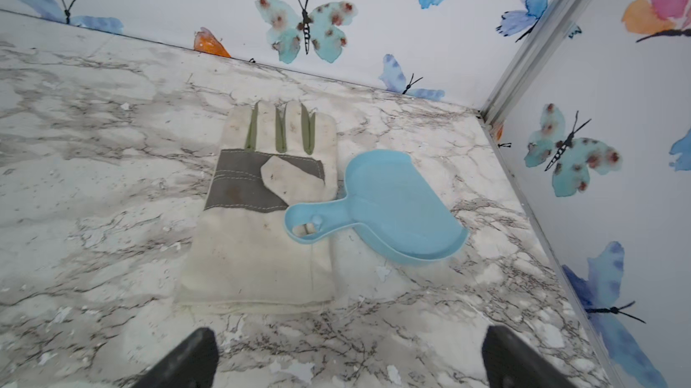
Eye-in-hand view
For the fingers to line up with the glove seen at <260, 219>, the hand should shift 3.2in left.
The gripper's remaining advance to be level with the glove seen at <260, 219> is 6.7in.
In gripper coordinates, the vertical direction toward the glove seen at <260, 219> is down.
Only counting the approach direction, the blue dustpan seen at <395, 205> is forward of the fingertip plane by 8.2in.
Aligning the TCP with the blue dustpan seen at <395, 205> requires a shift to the right.
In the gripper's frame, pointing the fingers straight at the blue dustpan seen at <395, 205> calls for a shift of 2.2in right and 2.8in down.
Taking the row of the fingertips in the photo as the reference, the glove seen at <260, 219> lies above it.
